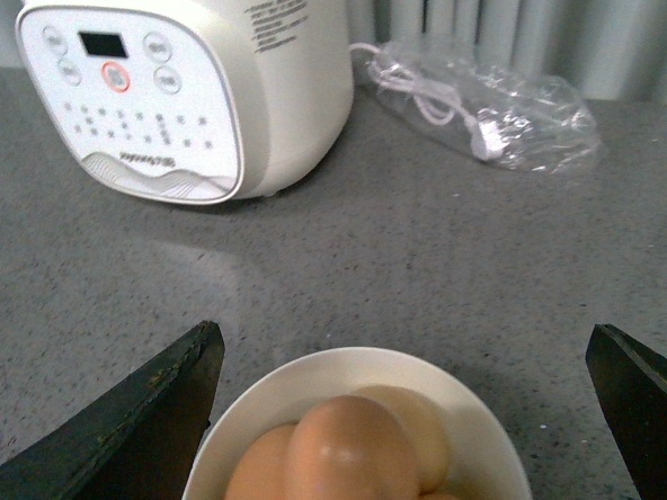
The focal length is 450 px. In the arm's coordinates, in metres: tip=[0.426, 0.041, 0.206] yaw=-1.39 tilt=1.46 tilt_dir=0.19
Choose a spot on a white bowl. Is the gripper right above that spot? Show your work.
White bowl: pixel (487, 471)
Spot straight below the gripper: (399, 444)
Gap right in the image: about 0.033 m
Gap up in the image: about 0.013 m (as if seen from straight overhead; perspective puts the point's pixel below the landing spot)
Image right, in the arm's axes = (cos(yaw), sin(yaw)) = (cos(-1.39), sin(-1.39)) = (0.180, -0.984)
Image up, in the arm's axes = (-sin(yaw), cos(yaw)) = (0.984, 0.180)
Move = gap right * image right + gap up * image up = 0.033 * (0.180, -0.984) + 0.013 * (0.984, 0.180) = (0.019, -0.030) m
Target = tip + move = (0.426, 0.041) + (0.019, -0.030) = (0.445, 0.011) m
Distance to move = sqrt(0.019^2 + (-0.030)^2) = 0.036 m
Lined up (within 0.02 m)? 0.036 >= 0.02, so no
